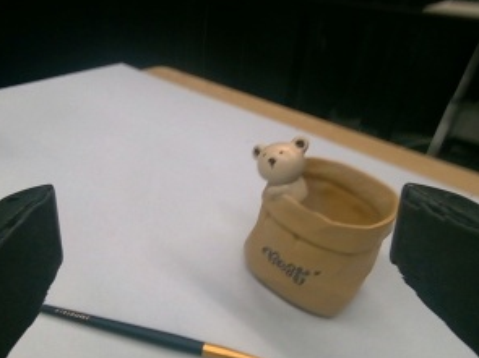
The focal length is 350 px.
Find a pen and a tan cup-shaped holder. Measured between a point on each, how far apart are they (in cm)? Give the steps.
Pen: pixel (213, 352), depth ≈ 19.9 cm
Tan cup-shaped holder: pixel (315, 238), depth ≈ 19.8 cm
Offset across the image ≈ 8.6 cm
Depth offset = 19.9 - 19.8 = 0.1 cm
Total distance = sqrt(offset across the image^2 + depth offset^2) = sqrt(8.6^2 + 0.1^2) = 8.6 cm
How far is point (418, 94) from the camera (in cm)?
179.6
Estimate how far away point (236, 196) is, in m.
0.34
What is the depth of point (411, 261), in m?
0.08
